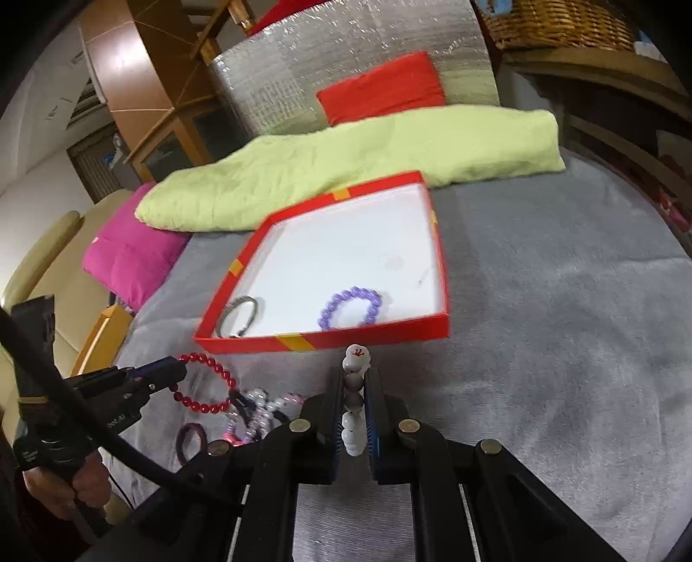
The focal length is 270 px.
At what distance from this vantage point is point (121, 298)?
482 millimetres

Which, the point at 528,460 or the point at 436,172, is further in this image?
the point at 436,172

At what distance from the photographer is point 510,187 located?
307 mm

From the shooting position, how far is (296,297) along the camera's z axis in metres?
0.28

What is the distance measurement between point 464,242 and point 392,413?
0.754 ft

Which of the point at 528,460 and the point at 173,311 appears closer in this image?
the point at 528,460

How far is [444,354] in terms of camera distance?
187mm

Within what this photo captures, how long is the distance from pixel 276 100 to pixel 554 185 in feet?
3.23

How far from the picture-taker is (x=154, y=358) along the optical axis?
0.33 meters

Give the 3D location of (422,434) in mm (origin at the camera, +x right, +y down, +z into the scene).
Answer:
(22, 39, 72)

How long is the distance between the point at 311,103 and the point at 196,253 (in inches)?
27.86

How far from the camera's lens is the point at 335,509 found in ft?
0.44

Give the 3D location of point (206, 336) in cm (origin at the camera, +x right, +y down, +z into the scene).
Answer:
(-17.2, 3.7, 28.3)

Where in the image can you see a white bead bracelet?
[353,425]

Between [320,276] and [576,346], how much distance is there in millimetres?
262

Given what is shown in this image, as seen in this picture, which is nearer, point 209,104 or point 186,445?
point 186,445

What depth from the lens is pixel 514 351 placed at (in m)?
0.17

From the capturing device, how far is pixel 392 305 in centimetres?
23.3
